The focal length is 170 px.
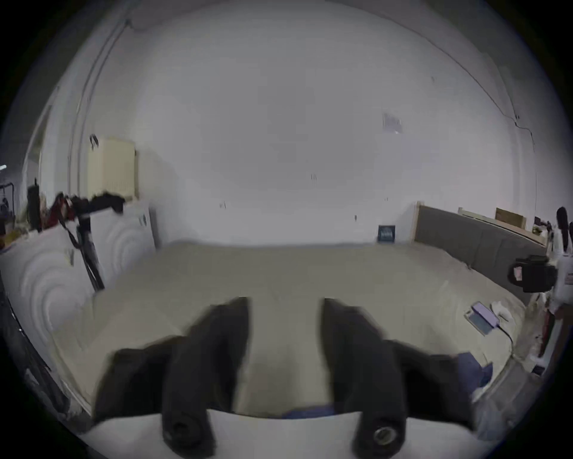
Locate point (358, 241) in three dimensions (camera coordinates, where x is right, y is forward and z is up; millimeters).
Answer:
(568, 1263, -90)

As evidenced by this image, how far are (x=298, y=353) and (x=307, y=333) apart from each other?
0.07 meters

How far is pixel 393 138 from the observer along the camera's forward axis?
3.484ft

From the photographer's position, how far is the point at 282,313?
50.4 cm

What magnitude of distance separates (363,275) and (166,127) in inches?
66.34

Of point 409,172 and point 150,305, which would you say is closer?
point 150,305

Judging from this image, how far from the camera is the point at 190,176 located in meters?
1.08

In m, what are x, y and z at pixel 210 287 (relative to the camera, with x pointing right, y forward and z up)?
(-0.312, 0.620, -0.231)

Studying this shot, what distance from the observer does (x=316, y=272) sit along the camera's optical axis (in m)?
0.78

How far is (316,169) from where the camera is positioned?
3.653 feet

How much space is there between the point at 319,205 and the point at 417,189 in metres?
0.94

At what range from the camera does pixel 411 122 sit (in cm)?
101.9

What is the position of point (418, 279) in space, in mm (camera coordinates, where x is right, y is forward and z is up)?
(639, 634, -240)

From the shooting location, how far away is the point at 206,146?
103.0cm

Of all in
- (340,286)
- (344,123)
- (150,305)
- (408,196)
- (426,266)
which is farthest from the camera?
(408,196)

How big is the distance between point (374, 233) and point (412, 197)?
493 mm

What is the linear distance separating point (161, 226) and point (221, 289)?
0.98 meters

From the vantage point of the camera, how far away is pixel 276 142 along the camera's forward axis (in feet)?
3.46

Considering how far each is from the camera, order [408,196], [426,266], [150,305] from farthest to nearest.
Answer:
[408,196] → [426,266] → [150,305]

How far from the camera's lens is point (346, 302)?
0.55m

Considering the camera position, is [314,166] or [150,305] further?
[314,166]

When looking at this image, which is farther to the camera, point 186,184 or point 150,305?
point 186,184

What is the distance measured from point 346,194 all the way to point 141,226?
4.924 ft
